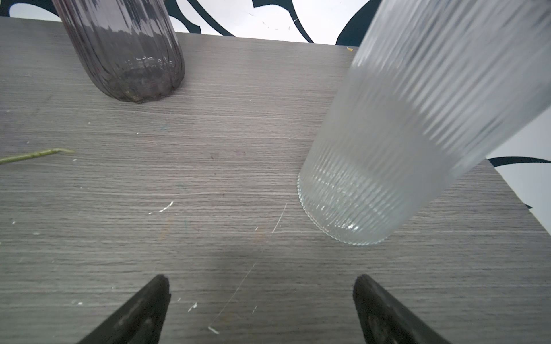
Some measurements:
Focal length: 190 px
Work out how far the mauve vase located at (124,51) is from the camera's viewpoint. 18.8 centimetres
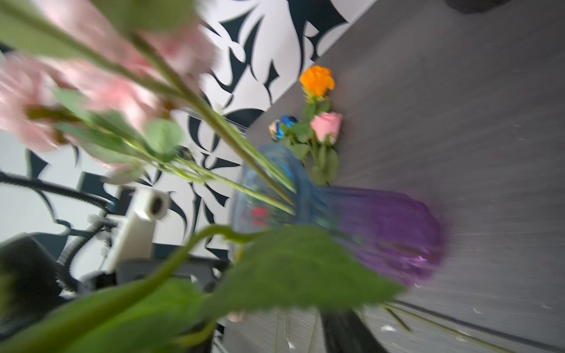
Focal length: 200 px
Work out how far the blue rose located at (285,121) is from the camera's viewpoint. 47.6 centimetres
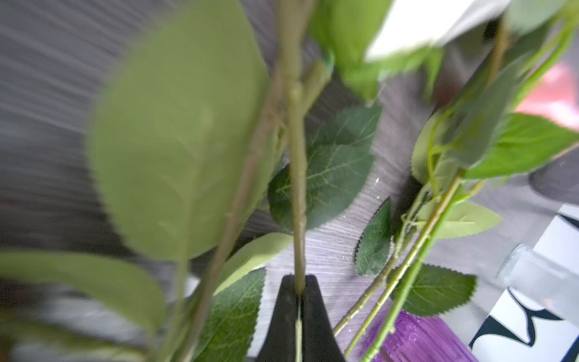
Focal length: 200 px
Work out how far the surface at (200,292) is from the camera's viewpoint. 8.5 centimetres
